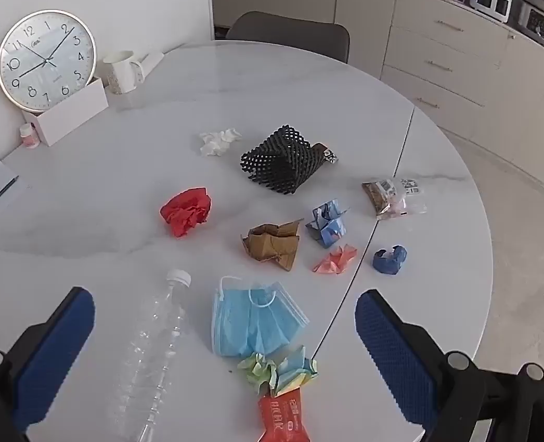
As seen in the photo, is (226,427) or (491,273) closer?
(226,427)

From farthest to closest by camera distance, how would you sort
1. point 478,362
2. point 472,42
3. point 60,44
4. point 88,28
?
point 472,42 → point 478,362 → point 88,28 → point 60,44

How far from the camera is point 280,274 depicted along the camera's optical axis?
45.1 centimetres

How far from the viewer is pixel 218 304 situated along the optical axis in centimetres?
37.7

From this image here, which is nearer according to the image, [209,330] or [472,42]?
[209,330]

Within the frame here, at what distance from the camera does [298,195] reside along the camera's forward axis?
549 mm

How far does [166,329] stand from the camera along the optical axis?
0.381 meters

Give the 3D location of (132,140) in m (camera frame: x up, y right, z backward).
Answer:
(0.171, -0.292, -0.618)

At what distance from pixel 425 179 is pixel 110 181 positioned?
621 millimetres

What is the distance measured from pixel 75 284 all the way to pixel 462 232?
66.1 cm

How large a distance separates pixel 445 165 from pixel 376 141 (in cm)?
17.3

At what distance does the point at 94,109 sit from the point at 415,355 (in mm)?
813

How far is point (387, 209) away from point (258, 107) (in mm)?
391

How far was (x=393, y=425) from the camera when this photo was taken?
0.323 m

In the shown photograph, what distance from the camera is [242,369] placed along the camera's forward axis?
0.360 meters

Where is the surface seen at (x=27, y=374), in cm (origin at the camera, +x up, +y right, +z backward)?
(-4.2, -6.2, -5.9)

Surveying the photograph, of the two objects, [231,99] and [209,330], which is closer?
[209,330]

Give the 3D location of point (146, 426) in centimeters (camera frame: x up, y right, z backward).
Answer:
(-24.5, -13.6, -29.9)

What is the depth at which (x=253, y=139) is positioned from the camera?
25.23 inches

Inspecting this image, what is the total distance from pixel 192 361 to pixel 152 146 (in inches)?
17.15

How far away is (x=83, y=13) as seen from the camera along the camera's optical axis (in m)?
0.594

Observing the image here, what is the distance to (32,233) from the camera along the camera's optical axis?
0.446 m

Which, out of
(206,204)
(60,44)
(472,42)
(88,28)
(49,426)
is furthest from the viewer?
(472,42)
